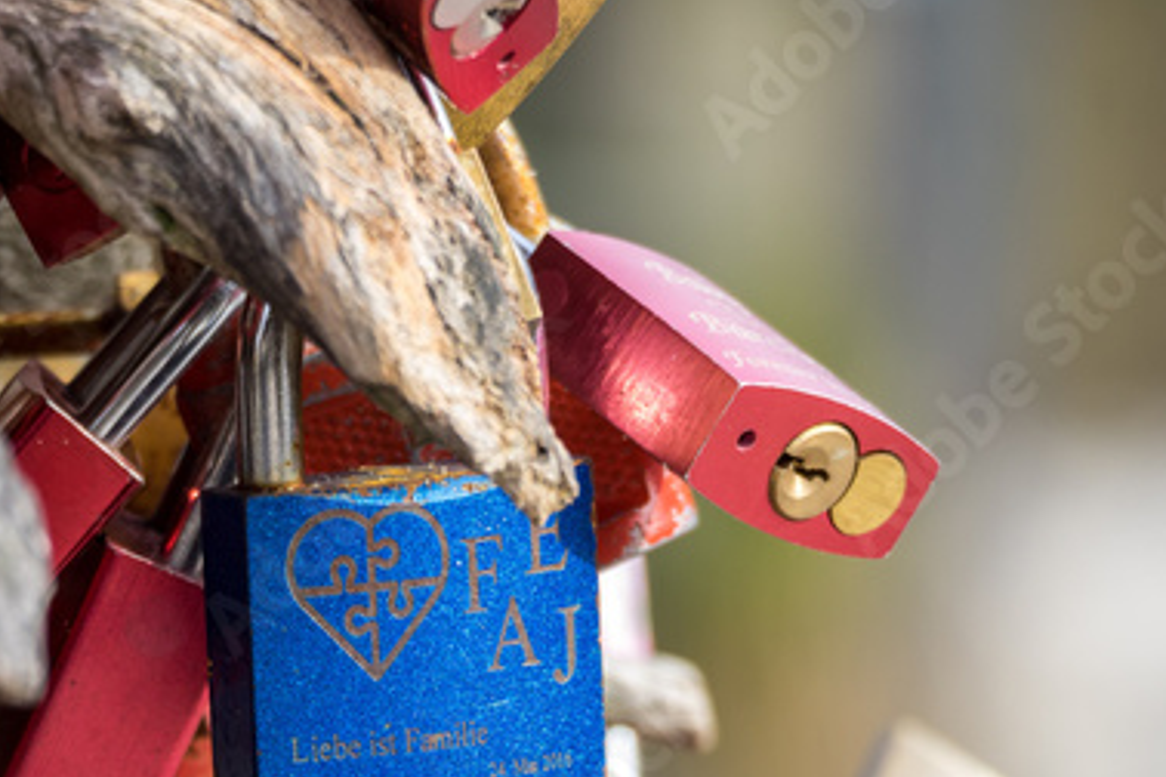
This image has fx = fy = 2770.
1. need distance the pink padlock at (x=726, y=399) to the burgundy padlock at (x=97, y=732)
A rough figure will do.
About 67 millimetres apart.
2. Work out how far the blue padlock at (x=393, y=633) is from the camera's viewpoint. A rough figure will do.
I'd estimate 252 millimetres.
